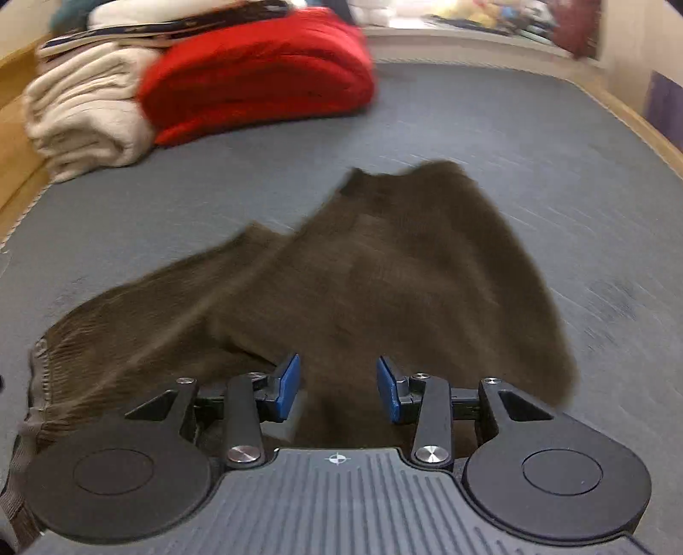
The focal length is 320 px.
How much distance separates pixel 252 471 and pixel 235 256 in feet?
0.986

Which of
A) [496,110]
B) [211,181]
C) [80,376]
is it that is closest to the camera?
[80,376]

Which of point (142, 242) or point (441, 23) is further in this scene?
point (441, 23)

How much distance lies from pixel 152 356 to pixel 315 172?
33.1 centimetres

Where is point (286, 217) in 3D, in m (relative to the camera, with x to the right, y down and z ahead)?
(-0.068, -0.074, 0.383)

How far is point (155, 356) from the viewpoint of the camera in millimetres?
251

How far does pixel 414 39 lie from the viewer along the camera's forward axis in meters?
0.869

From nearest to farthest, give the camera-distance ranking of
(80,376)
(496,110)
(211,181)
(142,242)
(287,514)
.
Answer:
(287,514), (80,376), (142,242), (211,181), (496,110)

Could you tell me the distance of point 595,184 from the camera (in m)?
0.372

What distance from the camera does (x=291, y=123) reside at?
1.983 ft

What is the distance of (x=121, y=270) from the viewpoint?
0.362 meters

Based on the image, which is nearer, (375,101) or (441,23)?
(375,101)

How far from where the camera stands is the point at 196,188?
0.472 m

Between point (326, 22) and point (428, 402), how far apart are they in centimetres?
74.0

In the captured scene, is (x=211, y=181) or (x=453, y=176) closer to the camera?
(x=453, y=176)

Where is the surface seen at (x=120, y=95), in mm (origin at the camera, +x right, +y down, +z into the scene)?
(-560, -469, 560)

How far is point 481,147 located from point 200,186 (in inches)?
18.43

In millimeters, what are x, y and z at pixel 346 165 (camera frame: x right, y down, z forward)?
(7, -166, 453)

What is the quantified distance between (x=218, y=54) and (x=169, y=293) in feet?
1.698

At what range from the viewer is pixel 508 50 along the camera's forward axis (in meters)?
0.817

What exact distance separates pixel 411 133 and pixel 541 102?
0.483m

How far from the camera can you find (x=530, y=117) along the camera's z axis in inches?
21.81

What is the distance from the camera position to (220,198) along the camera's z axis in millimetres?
437
